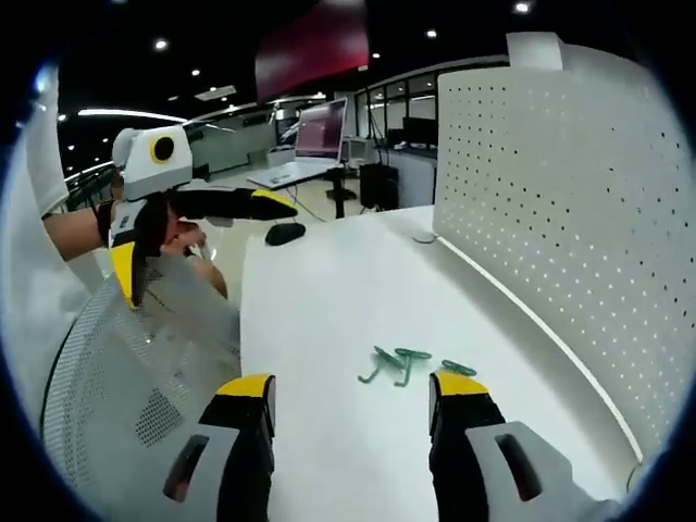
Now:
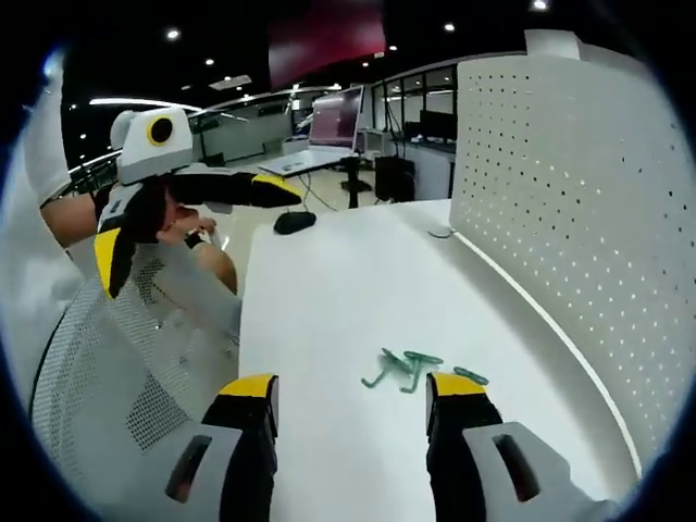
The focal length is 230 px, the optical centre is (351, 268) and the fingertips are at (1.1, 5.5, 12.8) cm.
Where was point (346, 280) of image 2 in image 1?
[337, 287]
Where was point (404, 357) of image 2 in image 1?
[396, 354]
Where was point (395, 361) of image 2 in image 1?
[387, 358]
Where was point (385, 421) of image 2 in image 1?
[381, 414]
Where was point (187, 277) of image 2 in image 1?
[187, 289]
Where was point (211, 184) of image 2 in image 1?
[212, 199]
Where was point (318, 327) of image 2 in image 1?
[312, 332]
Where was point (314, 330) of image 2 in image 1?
[309, 334]
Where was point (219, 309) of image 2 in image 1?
[216, 319]
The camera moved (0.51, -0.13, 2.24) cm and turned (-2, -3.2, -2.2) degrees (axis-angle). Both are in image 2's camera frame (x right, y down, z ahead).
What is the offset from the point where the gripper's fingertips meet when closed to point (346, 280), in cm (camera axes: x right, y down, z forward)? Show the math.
In image 1: (337, 287)
Lens distortion: small
Without the rotation = (337, 287) rotated by (2, 3.2, 2.2) degrees = (349, 279)
Disparity in x = 349 − 346 = 3 px, too small to triangulate
Depth ≈ 35.3 cm
Right of the camera = (x − centre x) × depth ÷ focal length = (346 − 351) × 35.3 ÷ 230 = -0.8 cm
Down from the camera = (y − centre y) × depth ÷ focal length = (280 − 268) × 35.3 ÷ 230 = 1.8 cm
Offset = (right, down, depth) − fingertips = (-0.8, 1.8, 35.3) − (1.1, 5.5, 12.8) = (-1.9, -3.7, 22.5) cm
If I closed now, would that point be between the fingertips? no
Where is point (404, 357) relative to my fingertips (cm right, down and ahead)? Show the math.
In image 1: (396, 354)
Lens distortion: small
Without the rotation = (396, 354) rotated by (2, 3.2, 2.2) degrees = (406, 348)
Disparity in y = 348 − 357 = -9 px, too small to triangulate
Depth ≈ 23.8 cm
Right of the camera ≈ 5.9 cm
Down from the camera ≈ 9.9 cm
Offset = (right, down, depth) − fingertips = (5.9, 9.9, 23.8) − (1.1, 5.5, 12.8) = (4.8, 4.4, 11.0) cm
If I closed now, would that point be between the fingertips? no
